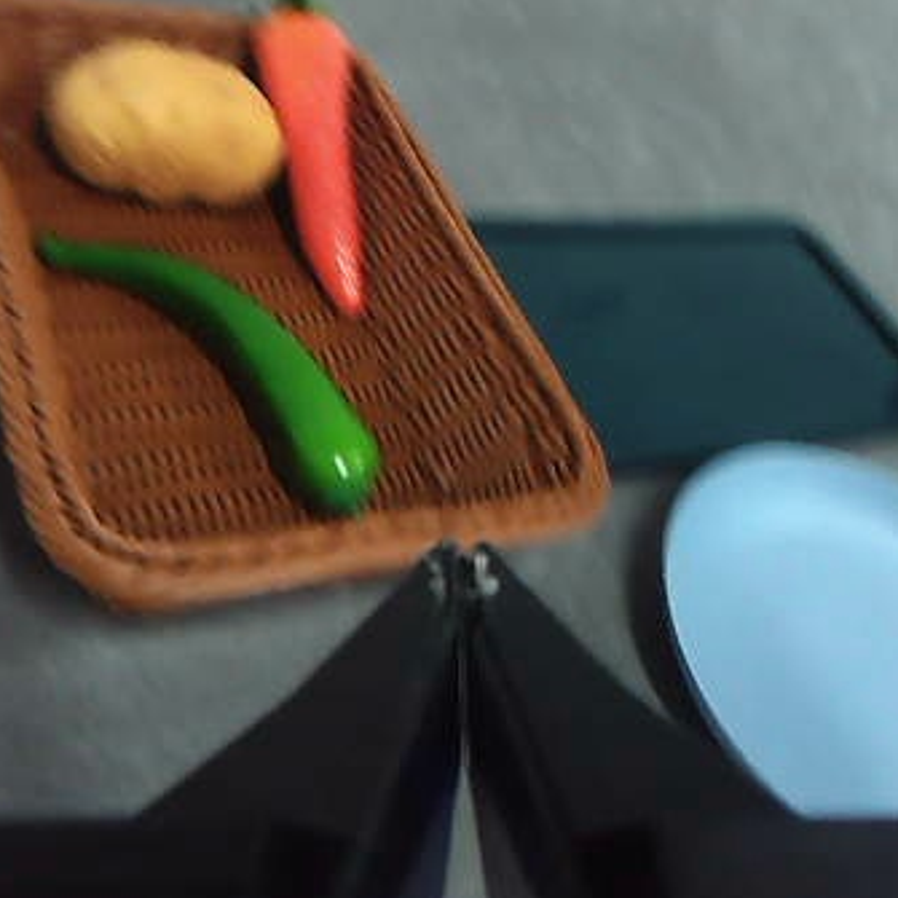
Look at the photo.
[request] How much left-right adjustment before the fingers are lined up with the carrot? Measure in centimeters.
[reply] left 6.1 centimeters
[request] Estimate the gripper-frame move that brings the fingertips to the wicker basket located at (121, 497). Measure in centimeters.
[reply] left 11.2 centimeters, down 11.7 centimeters, forward 24.1 centimeters
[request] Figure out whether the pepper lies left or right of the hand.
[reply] left
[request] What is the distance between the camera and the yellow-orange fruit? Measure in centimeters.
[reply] 47.3 centimeters
